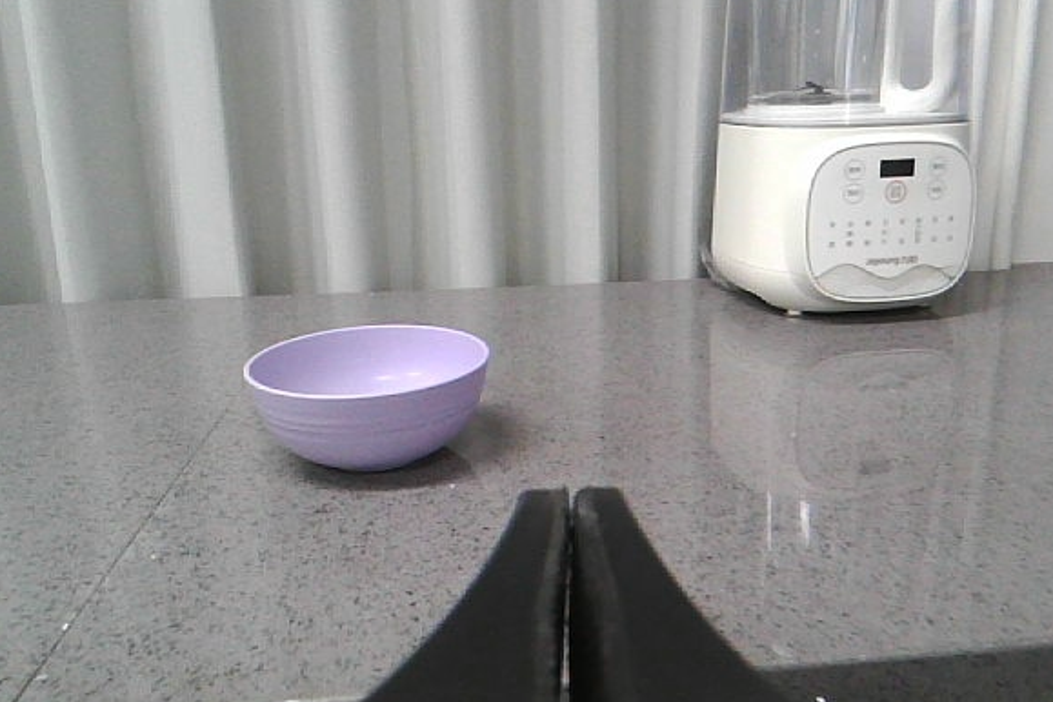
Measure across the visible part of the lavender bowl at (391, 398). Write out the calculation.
Actual size ≈ 11.5 cm
Edges: (253, 398), (479, 398)
Size in the image = 479 - 253 = 226 px
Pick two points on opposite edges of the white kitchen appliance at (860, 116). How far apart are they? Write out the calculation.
Actual size ≈ 20.9 cm
Edges: (721, 116), (966, 116)
Size in the image = 966 - 721 = 245 px
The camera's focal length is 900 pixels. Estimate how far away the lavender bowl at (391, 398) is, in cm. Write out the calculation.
Distance from the camera = focal length * actual size / size in the image = 900 * 11.5 / 226 = 45.8 cm
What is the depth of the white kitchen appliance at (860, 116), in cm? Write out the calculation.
Distance from the camera = focal length * actual size / size in the image = 900 * 20.9 / 245 = 76.8 cm
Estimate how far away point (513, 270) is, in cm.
95.8
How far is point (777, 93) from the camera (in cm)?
84.8
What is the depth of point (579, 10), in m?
0.871
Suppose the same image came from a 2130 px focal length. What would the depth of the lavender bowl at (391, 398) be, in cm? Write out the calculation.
Distance from the camera = focal length * actual size / size in the image = 2130 * 11.5 / 226 = 108.4 cm
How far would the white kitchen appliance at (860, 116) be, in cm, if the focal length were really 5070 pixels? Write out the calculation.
Distance from the camera = focal length * actual size / size in the image = 5070 * 20.9 / 245 = 432.5 cm
